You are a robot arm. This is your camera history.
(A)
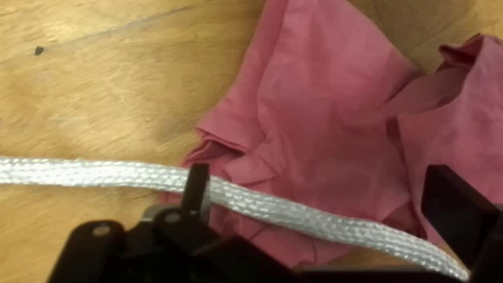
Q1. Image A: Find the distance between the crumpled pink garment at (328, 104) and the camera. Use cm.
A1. I'd say 21.9 centimeters.

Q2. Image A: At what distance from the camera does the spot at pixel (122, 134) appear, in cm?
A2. It's roughly 23.8 centimeters from the lens.

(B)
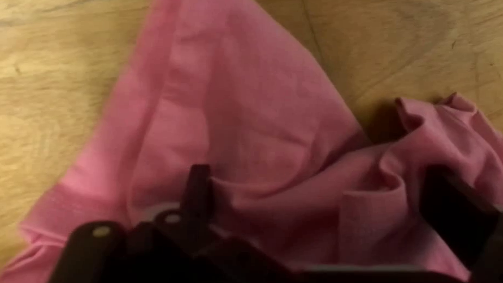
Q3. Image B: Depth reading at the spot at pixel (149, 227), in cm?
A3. Maybe 11.5 centimeters.

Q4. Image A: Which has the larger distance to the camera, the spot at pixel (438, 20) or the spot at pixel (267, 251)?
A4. Looks like the spot at pixel (438, 20).

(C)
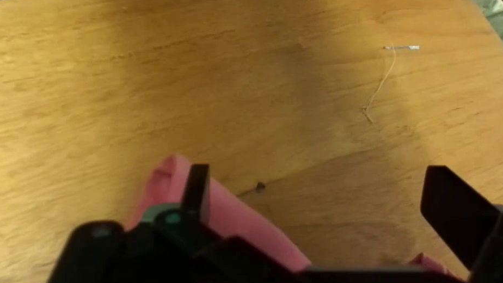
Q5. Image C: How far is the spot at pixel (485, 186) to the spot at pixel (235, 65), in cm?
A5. ~16.7 centimeters

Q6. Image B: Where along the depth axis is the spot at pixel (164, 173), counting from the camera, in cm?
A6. I'd say 15.9 centimeters.

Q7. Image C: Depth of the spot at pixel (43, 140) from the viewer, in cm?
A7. The spot at pixel (43, 140) sits about 19.0 centimeters away.

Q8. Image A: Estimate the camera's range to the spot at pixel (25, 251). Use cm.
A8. It's about 22.6 centimeters away.

